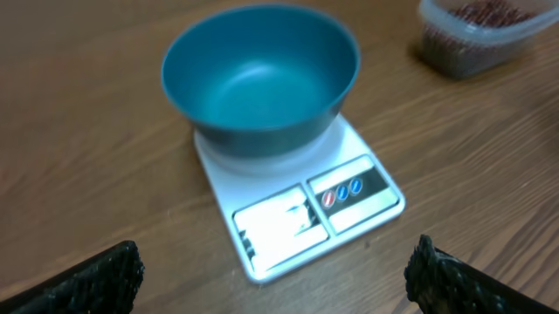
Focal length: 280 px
**depth from camera for the spot at (x=518, y=113)
1) 66.9 cm 2) 22.8 cm 3) 46.7 cm 4) 32.6 cm**
4) 32.6 cm

**Give the range difference of the spot at (x=268, y=79) relative to the spot at (x=491, y=289).
1) 25.3 cm 2) 48.7 cm**
1) 25.3 cm

**what's the real distance the spot at (x=445, y=198) to the spot at (x=491, y=289)
1) 23.3 cm 2) 11.5 cm**
1) 23.3 cm

**How far is the spot at (x=445, y=198) from where the picture was taken?
1) 27.0 cm 2) 52.4 cm**
1) 27.0 cm

**how far is the spot at (x=464, y=233) from the spot at (x=298, y=19) in real life
1) 12.3 cm 2) 25.7 cm**
2) 25.7 cm

**Give me the range from the camera to the spot at (x=139, y=203).
1) 28.3 cm 2) 13.5 cm 3) 6.4 cm**
1) 28.3 cm

